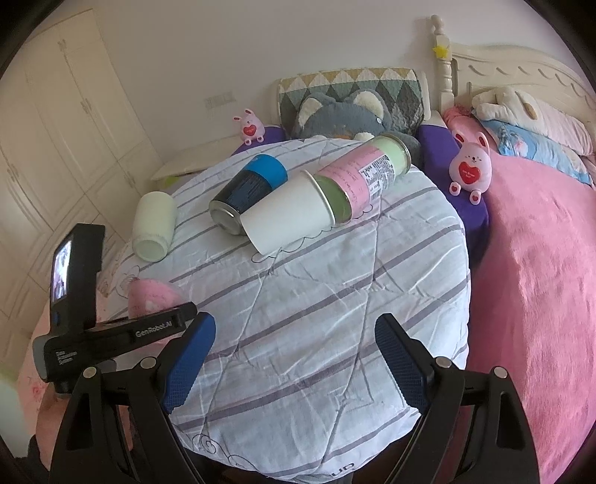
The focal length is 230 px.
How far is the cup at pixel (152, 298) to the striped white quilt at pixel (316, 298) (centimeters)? 15.9
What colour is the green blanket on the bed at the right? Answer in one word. Pink
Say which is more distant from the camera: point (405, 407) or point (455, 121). point (455, 121)
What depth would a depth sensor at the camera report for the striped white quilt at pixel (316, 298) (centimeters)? 21.0
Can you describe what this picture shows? A black gripper with blue pads reaches toward a round table covered in a striped white cloth with cups and containers on it, beside a pink bed in a bedroom.
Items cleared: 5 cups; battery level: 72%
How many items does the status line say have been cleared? The status line says 5 cups have been cleared.
